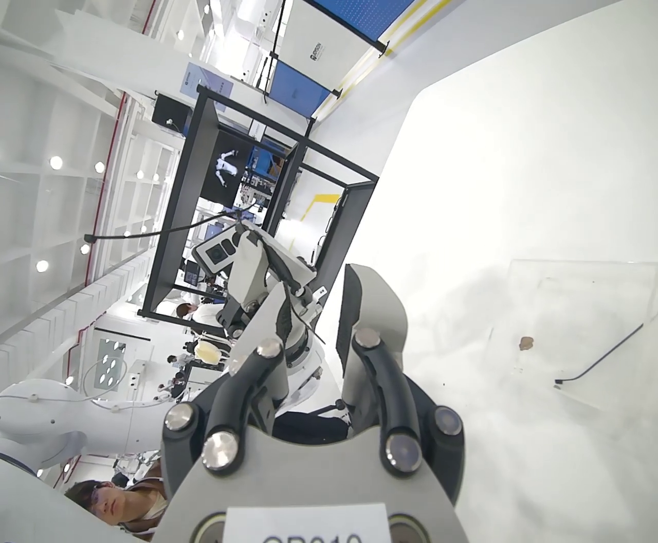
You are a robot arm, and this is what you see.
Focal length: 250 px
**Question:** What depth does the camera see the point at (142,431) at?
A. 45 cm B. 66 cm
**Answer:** A

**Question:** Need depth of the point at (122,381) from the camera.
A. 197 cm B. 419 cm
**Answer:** B

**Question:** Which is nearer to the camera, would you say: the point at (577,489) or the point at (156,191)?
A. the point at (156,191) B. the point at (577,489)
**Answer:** B

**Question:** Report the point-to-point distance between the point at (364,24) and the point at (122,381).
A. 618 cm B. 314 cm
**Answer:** A

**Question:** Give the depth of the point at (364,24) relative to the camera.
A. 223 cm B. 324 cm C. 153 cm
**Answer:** A

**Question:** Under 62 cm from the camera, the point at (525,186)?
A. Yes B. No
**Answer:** A

